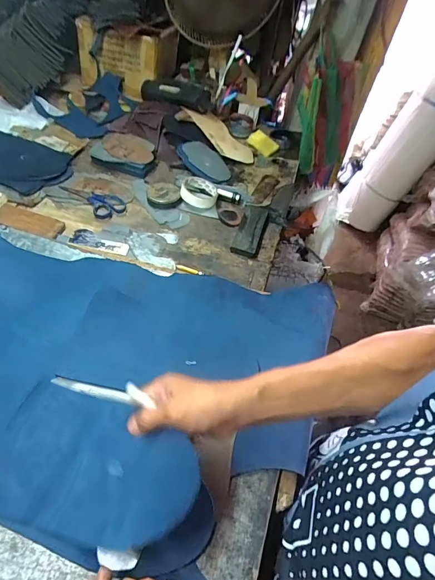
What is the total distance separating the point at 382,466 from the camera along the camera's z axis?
0.937 feet

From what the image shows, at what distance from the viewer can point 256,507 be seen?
1.419 ft

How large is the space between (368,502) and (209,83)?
1.192m

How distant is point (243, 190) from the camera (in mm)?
930

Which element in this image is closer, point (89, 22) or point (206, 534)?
point (206, 534)

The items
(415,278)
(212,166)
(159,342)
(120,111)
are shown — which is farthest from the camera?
(415,278)

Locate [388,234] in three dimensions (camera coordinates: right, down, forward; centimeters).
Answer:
(90.4, -29.5, 193.8)

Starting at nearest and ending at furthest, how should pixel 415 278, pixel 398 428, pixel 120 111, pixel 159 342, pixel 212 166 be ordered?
pixel 398 428 → pixel 159 342 → pixel 212 166 → pixel 120 111 → pixel 415 278

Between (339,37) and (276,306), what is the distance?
2.901ft

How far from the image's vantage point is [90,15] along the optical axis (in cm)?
99.9

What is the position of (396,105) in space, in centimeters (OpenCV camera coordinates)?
(119.4, -122.7, 244.1)

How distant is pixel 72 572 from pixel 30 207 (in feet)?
2.243

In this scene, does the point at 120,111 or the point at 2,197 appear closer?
the point at 2,197

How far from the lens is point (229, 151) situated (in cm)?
99.8

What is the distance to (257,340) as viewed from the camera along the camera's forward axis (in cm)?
57.1

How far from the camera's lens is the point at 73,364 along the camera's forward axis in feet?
1.737

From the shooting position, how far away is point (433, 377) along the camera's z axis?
0.310 metres

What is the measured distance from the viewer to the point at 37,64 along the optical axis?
1018mm

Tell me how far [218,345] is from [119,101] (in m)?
0.878

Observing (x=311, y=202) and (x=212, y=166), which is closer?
(x=212, y=166)

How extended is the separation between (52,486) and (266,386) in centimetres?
27.3

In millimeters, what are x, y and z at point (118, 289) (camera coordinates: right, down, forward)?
(-163, 0, 602)

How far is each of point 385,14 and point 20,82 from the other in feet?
3.324
